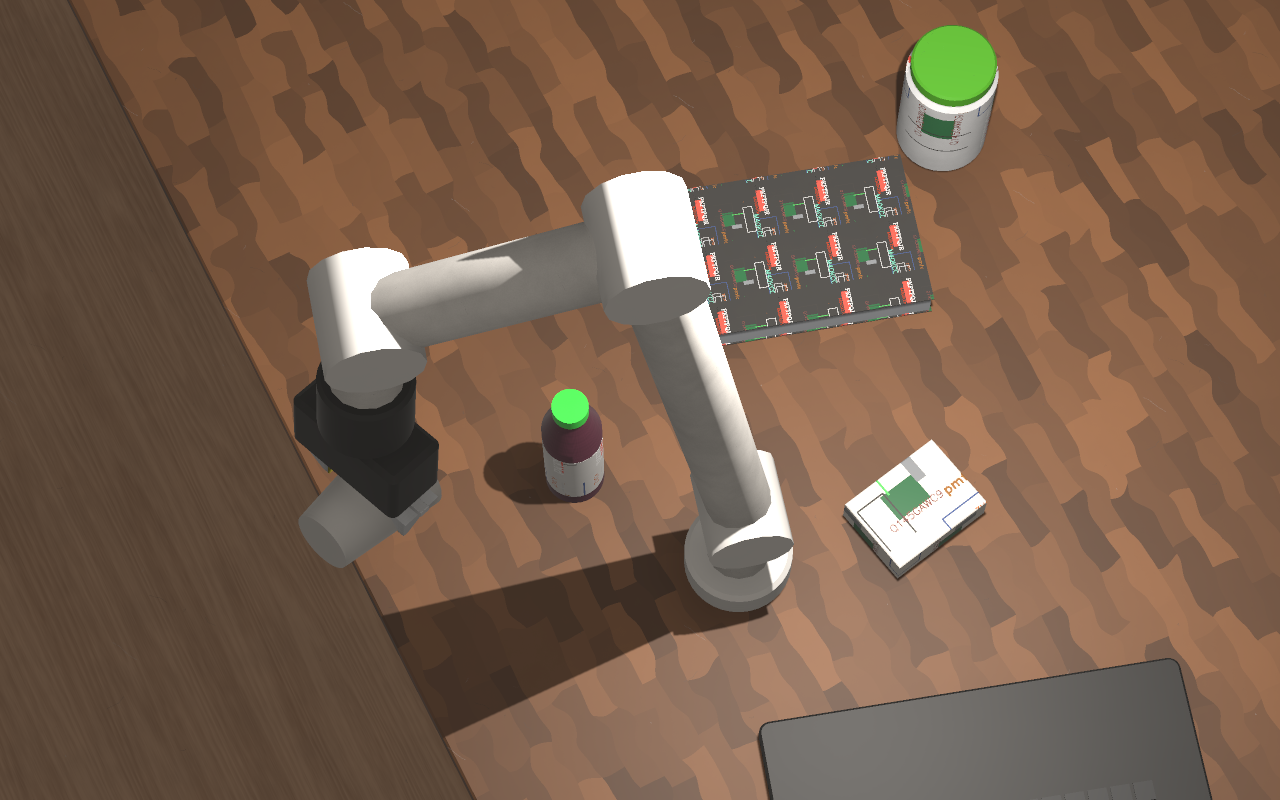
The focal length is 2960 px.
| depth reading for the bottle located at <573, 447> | 2.4 m. |
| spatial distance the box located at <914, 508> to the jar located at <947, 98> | 0.3 m. |
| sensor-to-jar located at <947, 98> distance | 2.5 m. |
